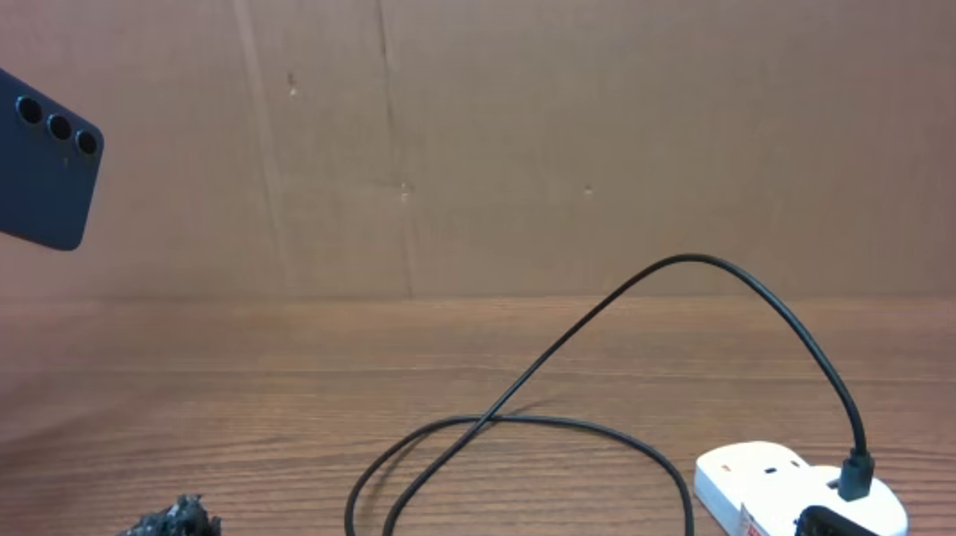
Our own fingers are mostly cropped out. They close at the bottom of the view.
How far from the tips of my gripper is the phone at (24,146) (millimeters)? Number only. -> 340
